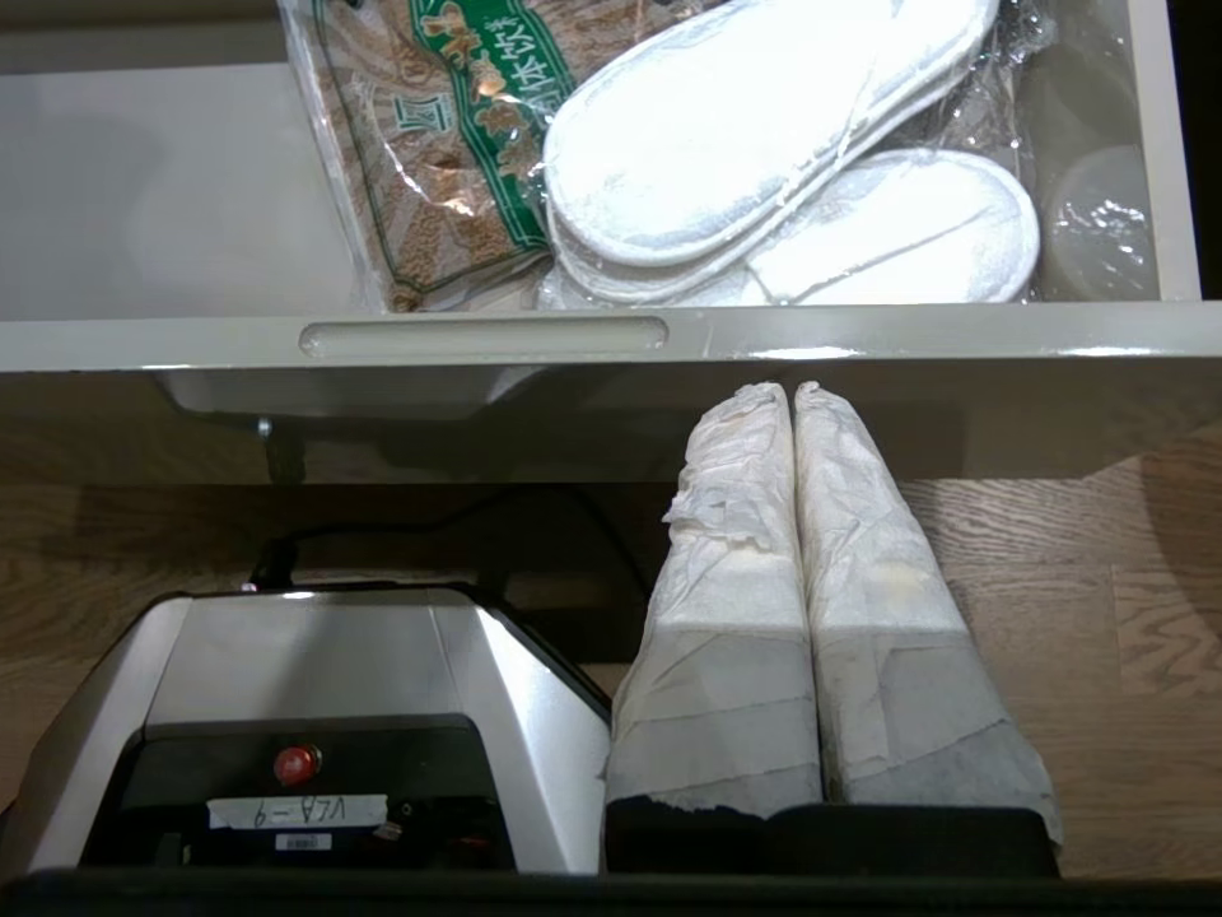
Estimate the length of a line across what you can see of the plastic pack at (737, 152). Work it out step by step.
Real span ≈ 25.7 cm
Endpoints: (544, 156), (1030, 148)
Apparent span = sqrt((1030 - 544)^2 + (156 - 148)^2) = 486 px
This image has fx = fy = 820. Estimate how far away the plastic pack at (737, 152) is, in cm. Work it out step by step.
Distance from the camera = focal length * real span / apparent span = 820 * 25.7 / 486 = 43.4 cm
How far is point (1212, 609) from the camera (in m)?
0.815
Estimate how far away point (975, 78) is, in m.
0.435
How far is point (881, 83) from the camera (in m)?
0.431
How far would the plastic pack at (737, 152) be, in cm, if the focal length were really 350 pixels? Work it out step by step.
Distance from the camera = focal length * real span / apparent span = 350 * 25.7 / 486 = 18.5 cm
